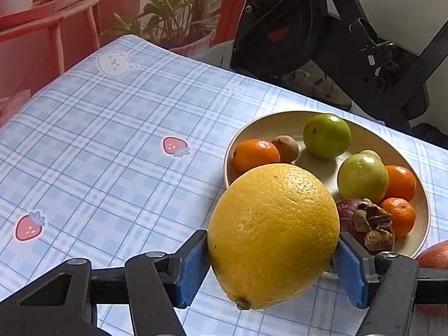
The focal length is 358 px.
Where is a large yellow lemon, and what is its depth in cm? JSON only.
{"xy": [274, 230], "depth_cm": 11.7}
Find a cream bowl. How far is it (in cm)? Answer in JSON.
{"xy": [259, 125], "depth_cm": 34.8}
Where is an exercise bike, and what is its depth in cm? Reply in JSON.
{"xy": [325, 11], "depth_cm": 104.1}
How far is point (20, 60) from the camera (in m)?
0.607
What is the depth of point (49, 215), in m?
0.247
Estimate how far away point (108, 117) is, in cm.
34.6
